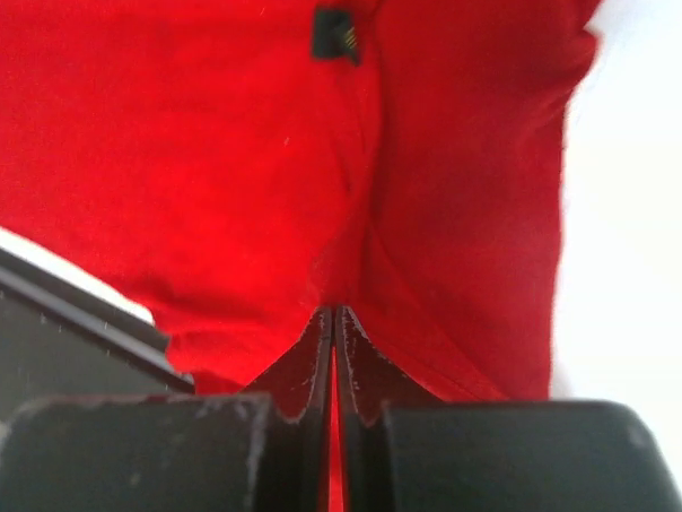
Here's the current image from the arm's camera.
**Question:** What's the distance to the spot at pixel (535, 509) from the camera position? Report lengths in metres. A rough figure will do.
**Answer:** 0.03 metres

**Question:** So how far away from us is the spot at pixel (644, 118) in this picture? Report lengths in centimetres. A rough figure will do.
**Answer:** 15 centimetres

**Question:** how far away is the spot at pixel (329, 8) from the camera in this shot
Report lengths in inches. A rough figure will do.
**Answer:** 6 inches

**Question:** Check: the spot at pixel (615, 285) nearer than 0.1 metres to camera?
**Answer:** Nope

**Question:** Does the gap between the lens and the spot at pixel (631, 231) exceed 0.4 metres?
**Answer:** Nope

